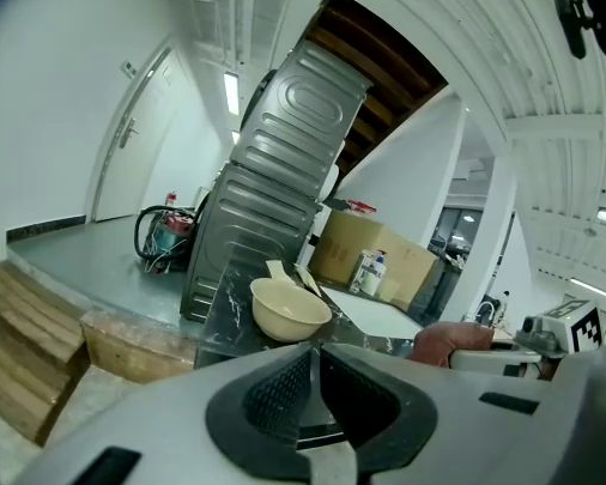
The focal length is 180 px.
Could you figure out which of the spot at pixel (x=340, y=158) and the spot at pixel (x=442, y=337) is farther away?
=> the spot at pixel (x=340, y=158)
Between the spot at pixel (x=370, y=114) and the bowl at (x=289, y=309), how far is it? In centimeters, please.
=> roughly 214.1 centimetres
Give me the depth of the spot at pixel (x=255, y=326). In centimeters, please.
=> roughly 22.6 centimetres
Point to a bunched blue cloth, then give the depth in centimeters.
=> can't see any bunched blue cloth
